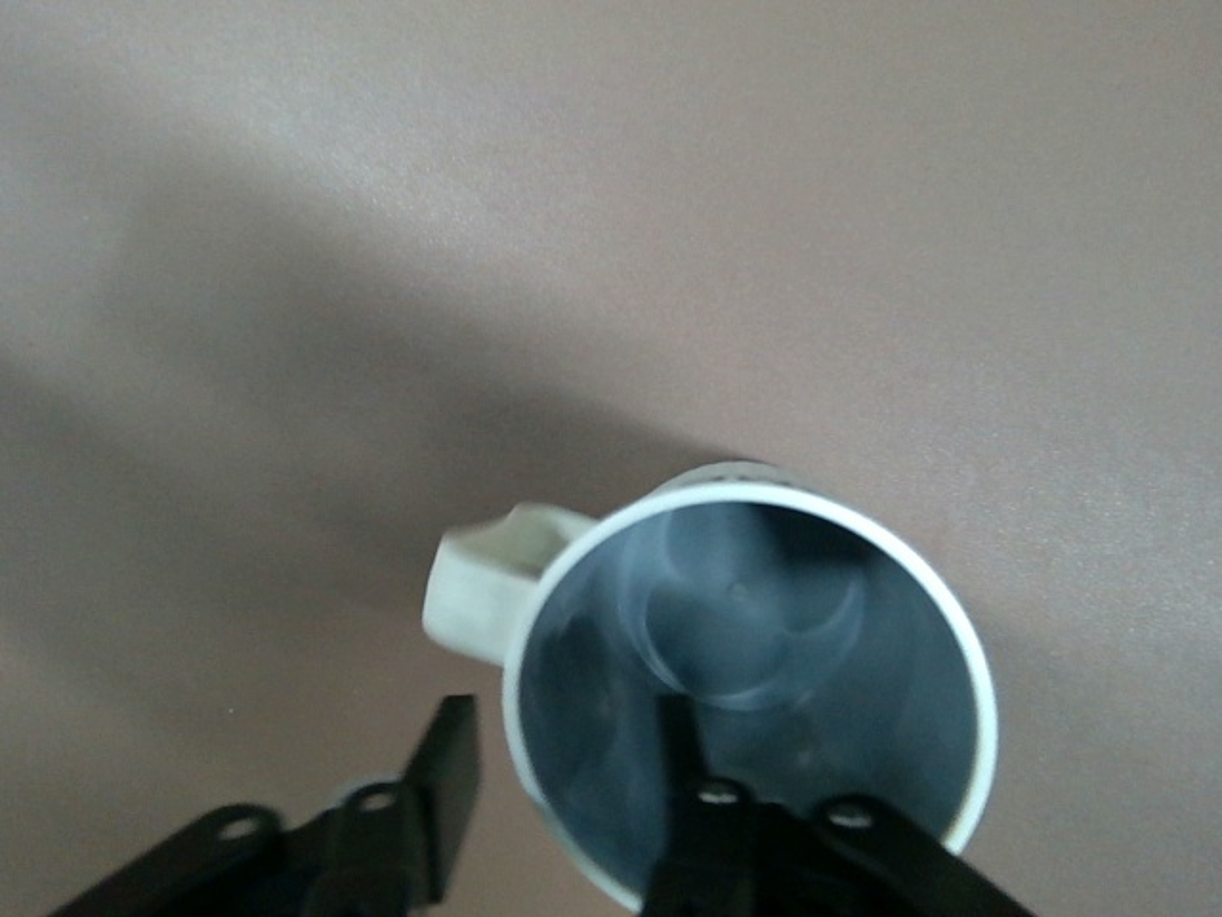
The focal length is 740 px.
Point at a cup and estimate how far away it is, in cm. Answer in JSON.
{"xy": [736, 591], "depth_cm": 20.8}
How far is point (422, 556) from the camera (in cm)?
24.5
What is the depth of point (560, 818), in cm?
13.6
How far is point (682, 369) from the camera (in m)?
0.229
